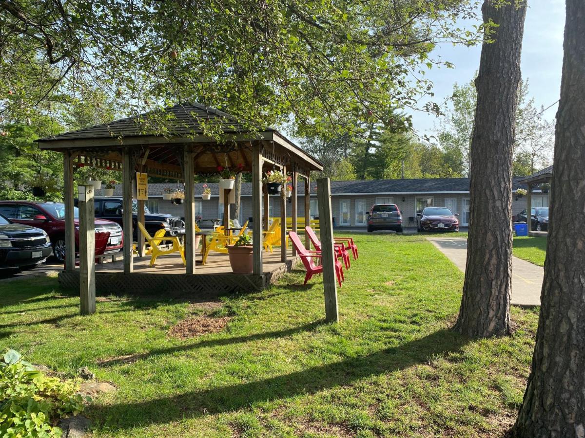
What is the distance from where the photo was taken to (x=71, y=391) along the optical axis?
287 cm

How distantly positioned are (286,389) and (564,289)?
222cm

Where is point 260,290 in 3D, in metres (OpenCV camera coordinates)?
(-0.58, 1.28, 7.02)

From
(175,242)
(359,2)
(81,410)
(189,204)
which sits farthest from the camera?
(175,242)

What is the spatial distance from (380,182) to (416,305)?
23.9m

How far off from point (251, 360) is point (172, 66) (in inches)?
130

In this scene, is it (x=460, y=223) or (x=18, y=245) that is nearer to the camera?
(x=18, y=245)

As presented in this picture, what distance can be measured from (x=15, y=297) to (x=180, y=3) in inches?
239

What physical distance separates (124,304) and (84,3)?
4395 mm

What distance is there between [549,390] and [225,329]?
3.66m

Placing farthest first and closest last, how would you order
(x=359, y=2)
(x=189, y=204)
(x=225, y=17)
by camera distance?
(x=189, y=204) → (x=359, y=2) → (x=225, y=17)

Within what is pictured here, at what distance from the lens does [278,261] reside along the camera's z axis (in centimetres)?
941

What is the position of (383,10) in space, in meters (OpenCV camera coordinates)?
(1.39, -3.18, 5.99)

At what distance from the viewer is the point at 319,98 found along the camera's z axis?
174 inches

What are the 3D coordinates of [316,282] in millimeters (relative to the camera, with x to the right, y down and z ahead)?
(468, 1268, 7781)

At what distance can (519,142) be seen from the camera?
3616 centimetres

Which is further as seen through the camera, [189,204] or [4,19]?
[189,204]

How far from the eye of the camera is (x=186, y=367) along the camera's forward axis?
379 cm

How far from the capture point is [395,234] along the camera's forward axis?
20609 millimetres

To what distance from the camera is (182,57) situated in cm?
504

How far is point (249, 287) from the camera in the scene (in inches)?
279

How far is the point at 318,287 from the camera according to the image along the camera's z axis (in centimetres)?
735

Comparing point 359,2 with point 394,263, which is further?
point 394,263
